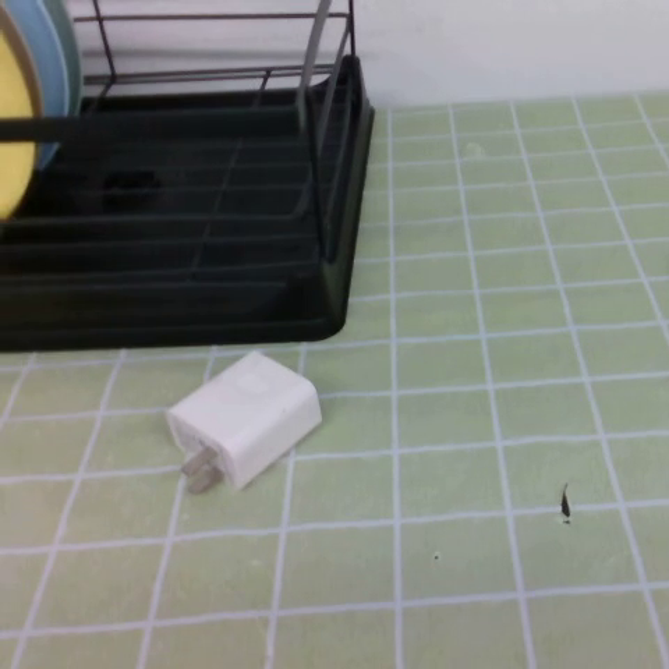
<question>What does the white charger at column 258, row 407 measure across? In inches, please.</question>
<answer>My estimate is 2.6 inches.</answer>
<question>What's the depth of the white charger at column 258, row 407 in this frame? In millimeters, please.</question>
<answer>It's 398 millimeters away.</answer>
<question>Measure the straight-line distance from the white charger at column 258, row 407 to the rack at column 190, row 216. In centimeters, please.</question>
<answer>~18.9 centimeters</answer>
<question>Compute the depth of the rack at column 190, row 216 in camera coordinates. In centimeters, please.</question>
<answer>About 53.2 centimeters.</answer>
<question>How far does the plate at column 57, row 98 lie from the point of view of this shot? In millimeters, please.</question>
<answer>The plate at column 57, row 98 sits about 524 millimeters away.</answer>
